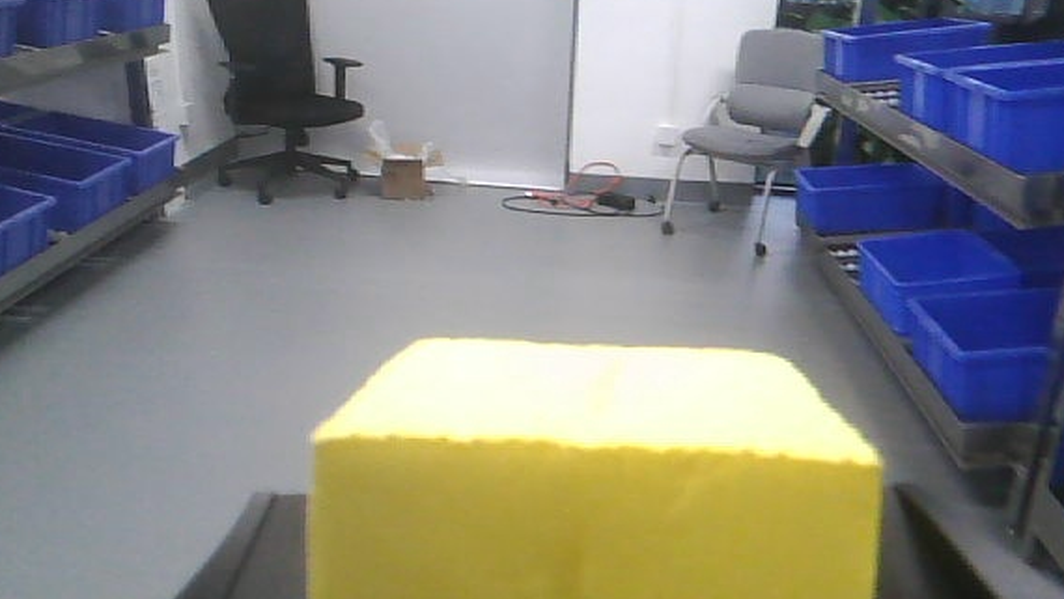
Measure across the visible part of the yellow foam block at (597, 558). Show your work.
Physical size ≈ 4.8 cm
Opposite edges: (310, 558), (874, 558)
Size in the image = 874 - 310 = 564 px
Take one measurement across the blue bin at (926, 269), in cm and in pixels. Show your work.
Physical size ≈ 34.3 cm
Opposite edges: (866, 295), (986, 244)
Size in the image = sqrt((986 - 866)^2 + (295 - 244)^2) = 130 px
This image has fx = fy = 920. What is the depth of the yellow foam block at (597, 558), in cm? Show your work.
Depth = focal length * physical size / size in the image = 920 * 4.8 / 564 = 7.8 cm
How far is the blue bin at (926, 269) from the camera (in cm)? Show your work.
Depth = focal length * physical size / size in the image = 920 * 34.3 / 130 = 242.7 cm
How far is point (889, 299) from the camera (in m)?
2.30
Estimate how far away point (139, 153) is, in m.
2.92
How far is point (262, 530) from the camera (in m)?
0.10
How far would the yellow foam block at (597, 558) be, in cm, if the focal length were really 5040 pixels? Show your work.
Depth = focal length * physical size / size in the image = 5040 * 4.8 / 564 = 42.9 cm
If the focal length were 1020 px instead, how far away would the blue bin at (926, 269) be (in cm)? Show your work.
Depth = focal length * physical size / size in the image = 1020 * 34.3 / 130 = 269.1 cm
